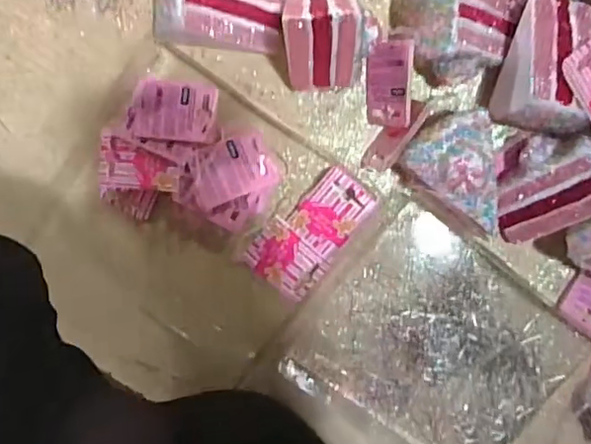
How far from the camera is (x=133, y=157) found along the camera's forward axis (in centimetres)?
41.7

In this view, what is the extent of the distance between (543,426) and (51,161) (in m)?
0.450

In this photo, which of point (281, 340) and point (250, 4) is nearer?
point (250, 4)

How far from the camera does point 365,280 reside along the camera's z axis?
43.7 centimetres

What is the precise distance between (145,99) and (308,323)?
21.3cm

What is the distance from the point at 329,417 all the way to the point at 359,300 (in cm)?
10.1

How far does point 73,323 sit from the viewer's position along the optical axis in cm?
44.7

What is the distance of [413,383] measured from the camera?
0.447 metres

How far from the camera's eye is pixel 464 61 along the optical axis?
38.0 cm

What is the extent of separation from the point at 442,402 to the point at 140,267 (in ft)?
0.886

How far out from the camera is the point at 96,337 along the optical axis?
45.1 cm

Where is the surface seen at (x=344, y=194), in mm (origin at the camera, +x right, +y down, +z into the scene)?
(37, -21, 416)

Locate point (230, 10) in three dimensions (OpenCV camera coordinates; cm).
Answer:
(-4.4, -14.5, 38.6)

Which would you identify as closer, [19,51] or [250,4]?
[250,4]

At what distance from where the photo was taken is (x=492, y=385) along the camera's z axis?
448 millimetres

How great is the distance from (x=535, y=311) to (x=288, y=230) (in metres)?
0.208

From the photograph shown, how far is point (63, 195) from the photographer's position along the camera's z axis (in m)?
0.438

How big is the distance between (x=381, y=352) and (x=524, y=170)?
178 millimetres

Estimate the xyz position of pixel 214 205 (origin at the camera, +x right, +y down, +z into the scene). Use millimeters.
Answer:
(-60, -12, 417)

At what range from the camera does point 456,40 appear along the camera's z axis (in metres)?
0.359

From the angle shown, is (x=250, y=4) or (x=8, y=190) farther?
(x=8, y=190)
